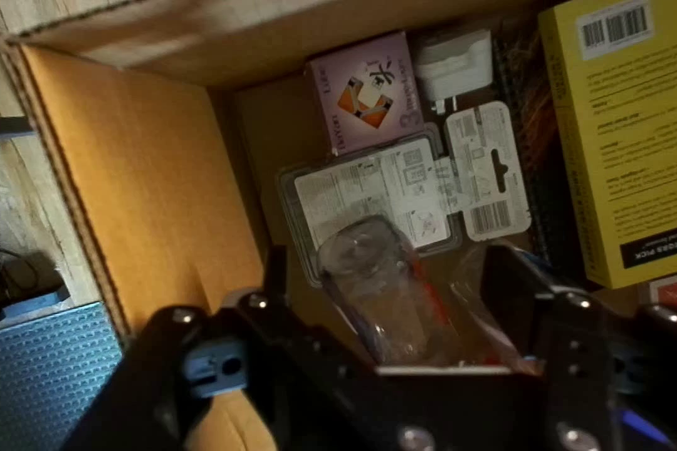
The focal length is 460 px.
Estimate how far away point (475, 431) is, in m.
0.08
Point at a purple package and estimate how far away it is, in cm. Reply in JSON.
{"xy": [362, 76], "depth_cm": 27.4}
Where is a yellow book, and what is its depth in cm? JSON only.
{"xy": [624, 46], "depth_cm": 28.6}
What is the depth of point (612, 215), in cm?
31.2
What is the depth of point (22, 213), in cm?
125.0
